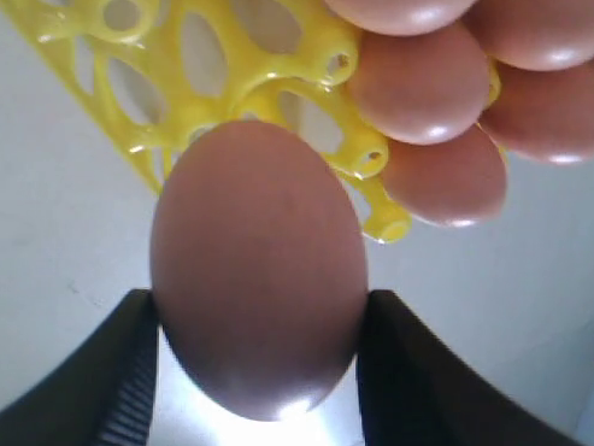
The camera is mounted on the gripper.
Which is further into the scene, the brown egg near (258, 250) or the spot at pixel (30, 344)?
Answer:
spot at pixel (30, 344)
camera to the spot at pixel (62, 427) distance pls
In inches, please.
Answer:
2.9
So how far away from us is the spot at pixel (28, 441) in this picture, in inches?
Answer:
2.8
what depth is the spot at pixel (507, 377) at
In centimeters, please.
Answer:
56.7
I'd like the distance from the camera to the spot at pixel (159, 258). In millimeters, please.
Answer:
111
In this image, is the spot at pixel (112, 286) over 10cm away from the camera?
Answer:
yes
